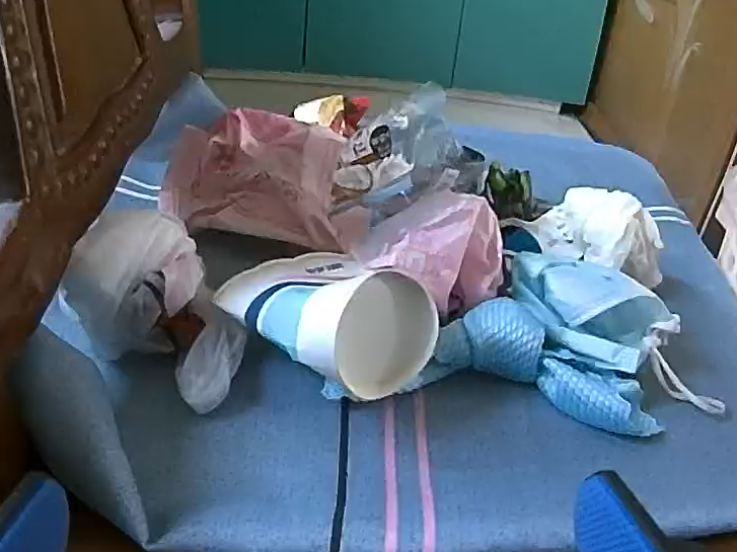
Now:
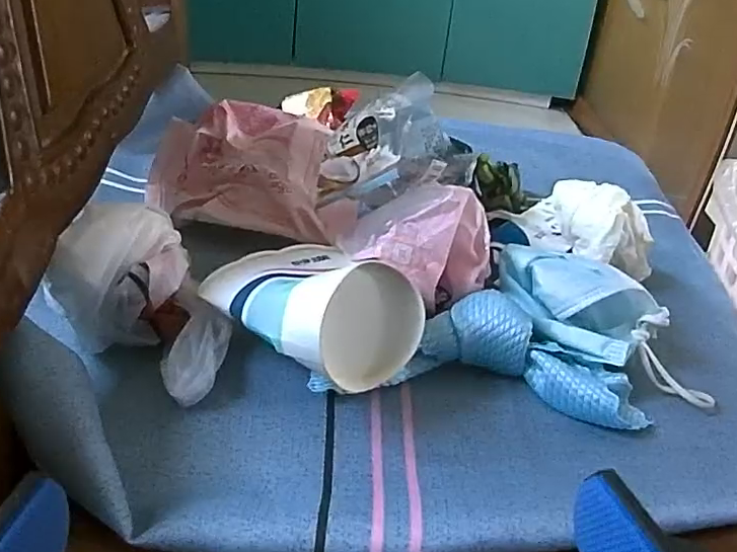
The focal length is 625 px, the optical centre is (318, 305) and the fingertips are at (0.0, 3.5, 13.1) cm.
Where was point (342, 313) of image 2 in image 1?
[357, 321]
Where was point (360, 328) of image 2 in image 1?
[374, 336]
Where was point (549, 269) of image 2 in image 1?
[562, 277]
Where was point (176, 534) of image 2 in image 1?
[192, 540]
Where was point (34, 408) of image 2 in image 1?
[49, 414]
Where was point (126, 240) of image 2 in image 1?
[141, 248]
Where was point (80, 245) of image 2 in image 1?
[95, 253]
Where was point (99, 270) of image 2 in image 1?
[115, 278]
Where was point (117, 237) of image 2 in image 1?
[132, 245]
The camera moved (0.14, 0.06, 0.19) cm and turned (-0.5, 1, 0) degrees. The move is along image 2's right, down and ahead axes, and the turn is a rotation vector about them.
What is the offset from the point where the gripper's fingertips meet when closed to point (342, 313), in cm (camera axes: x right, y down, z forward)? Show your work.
In image 1: (357, 321)
Lens distortion: small
Without the rotation = (357, 321) rotated by (0.5, -1, 0) degrees = (346, 316)
Parallax in x = 346 - 342 = 4 px, too small to triangulate
Depth ≈ 23.6 cm
Right of the camera = (x - centre x) × depth / focal length = (342 - 318) × 23.6 / 625 = 0.9 cm
Down from the camera = (y - centre y) × depth / focal length = (313 - 305) × 23.6 / 625 = 0.3 cm
From the fingertips = (right, down, depth) - fingertips = (0.9, 0.3, 23.6) - (0.0, 3.5, 13.1) = (0.9, -3.2, 10.5) cm
Between the fingers? no
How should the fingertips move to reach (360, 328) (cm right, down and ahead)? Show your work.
In image 1: (374, 336)
Lens distortion: small
Without the rotation = (374, 336) rotated by (0.5, -1, 0) degrees = (363, 330)
Parallax in x = 363 - 360 = 3 px, too small to triangulate
Depth ≈ 24.1 cm
Right of the camera = (x - centre x) × depth / focal length = (360 - 318) × 24.1 / 625 = 1.6 cm
Down from the camera = (y - centre y) × depth / focal length = (328 - 305) × 24.1 / 625 = 0.9 cm
From the fingertips = (right, down, depth) - fingertips = (1.6, 0.9, 24.1) - (0.0, 3.5, 13.1) = (1.6, -2.6, 11.0) cm
Between the fingers? no
